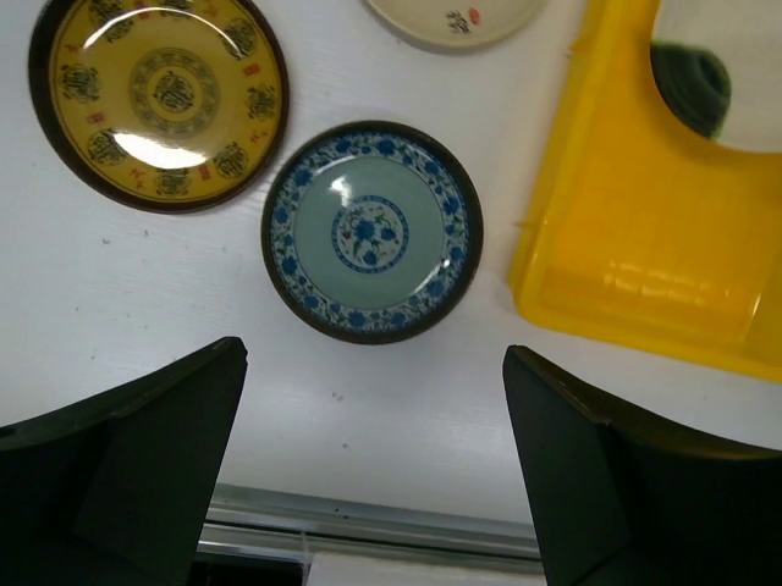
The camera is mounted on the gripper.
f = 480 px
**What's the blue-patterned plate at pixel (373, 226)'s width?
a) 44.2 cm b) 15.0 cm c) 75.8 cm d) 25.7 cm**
b) 15.0 cm

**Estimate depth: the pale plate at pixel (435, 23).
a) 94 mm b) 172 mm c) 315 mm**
c) 315 mm

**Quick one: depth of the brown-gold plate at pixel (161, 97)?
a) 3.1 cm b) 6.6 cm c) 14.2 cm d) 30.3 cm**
d) 30.3 cm

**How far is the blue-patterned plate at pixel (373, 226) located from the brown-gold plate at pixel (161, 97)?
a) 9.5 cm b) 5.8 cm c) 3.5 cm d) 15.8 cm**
d) 15.8 cm

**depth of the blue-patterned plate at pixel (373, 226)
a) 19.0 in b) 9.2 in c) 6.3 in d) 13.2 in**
d) 13.2 in

